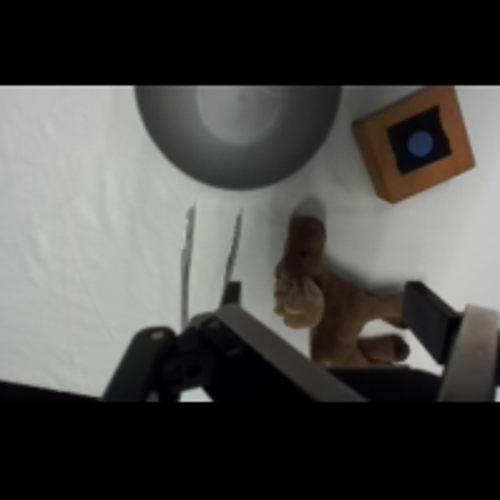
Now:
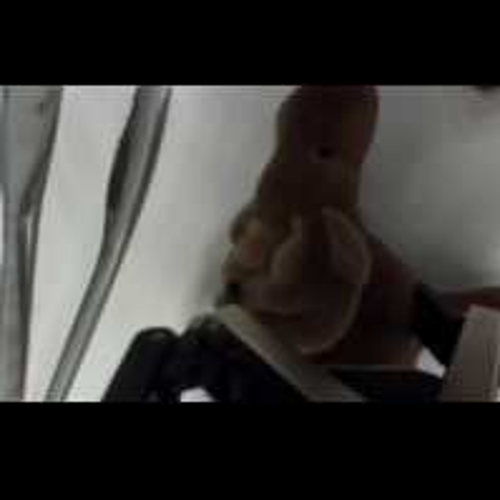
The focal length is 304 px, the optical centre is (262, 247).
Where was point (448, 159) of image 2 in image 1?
[368, 229]
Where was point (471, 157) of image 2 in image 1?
[379, 226]
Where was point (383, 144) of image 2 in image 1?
[337, 227]
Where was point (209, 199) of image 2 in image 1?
[262, 262]
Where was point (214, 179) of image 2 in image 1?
[263, 253]
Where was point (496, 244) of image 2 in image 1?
[399, 262]
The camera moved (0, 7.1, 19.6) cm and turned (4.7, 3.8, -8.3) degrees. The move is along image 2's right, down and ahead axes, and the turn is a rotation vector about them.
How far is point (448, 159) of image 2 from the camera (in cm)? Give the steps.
In image 1: (368, 229)
Lens distortion: small
Without the rotation = (368, 229) rotated by (-4.7, -3.8, 8.3) degrees = (346, 268)
Shift in y = 268 - 159 = 109 px
Pixels from centre = 268 - 247 = 21 px
Depth = (focal length · move down - pixels from centre · move ahead) / shift = (304 · 7.1 - 21 · 19.6) / 109 = (2158.4 - 411.6) / 109 = 1746.8 / 109 = 16.0 cm
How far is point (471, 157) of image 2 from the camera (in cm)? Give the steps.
In image 1: (379, 226)
Lens distortion: small
Without the rotation = (379, 226) rotated by (-4.7, -3.8, 8.3) degrees = (356, 266)
Shift in x = 356 - 471 = -115 px
Pixels from centre = 356 - 262 = 94 px
Depth = (focal length · move right - pixels from centre · move ahead) / shift = (304 · 0 - 94 · 19.6) / (-115) = (0 - 1842.4) / (-115) = -1842.4 / (-115) = 16.0 cm
